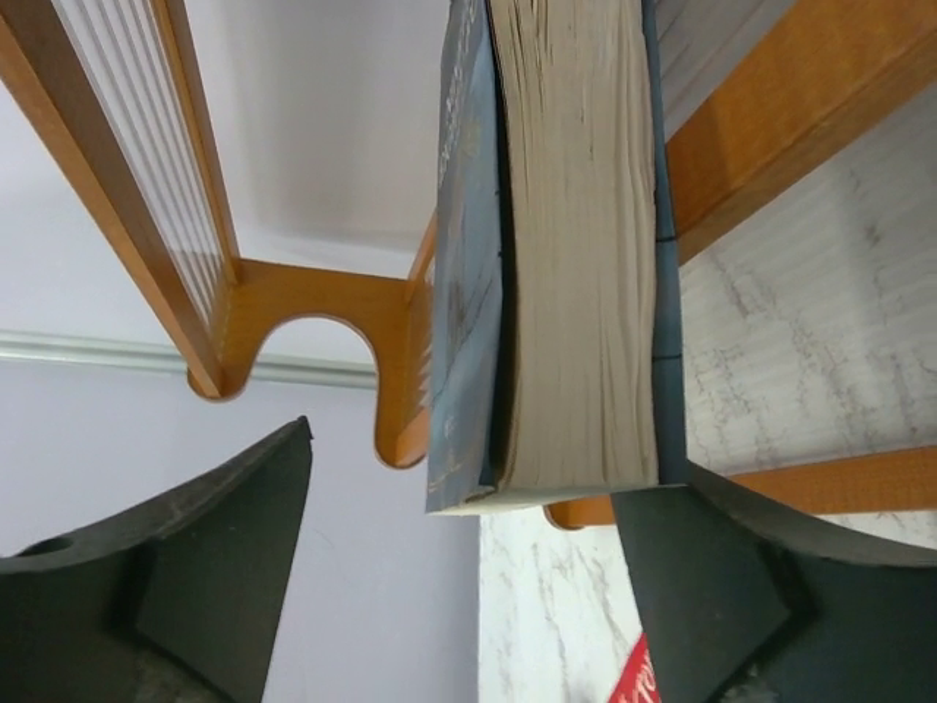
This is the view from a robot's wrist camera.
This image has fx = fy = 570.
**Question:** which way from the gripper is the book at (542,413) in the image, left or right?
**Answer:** right

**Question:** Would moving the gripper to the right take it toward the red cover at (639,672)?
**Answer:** yes

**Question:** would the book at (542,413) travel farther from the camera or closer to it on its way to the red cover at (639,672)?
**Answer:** farther

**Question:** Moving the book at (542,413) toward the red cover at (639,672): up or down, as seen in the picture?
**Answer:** down

